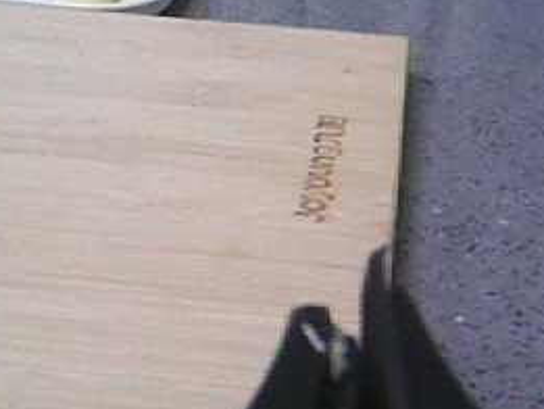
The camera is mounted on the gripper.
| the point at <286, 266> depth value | 270 mm |
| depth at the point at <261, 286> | 262 mm |
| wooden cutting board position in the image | <28, 186> |
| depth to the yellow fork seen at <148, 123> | no yellow fork in this image |
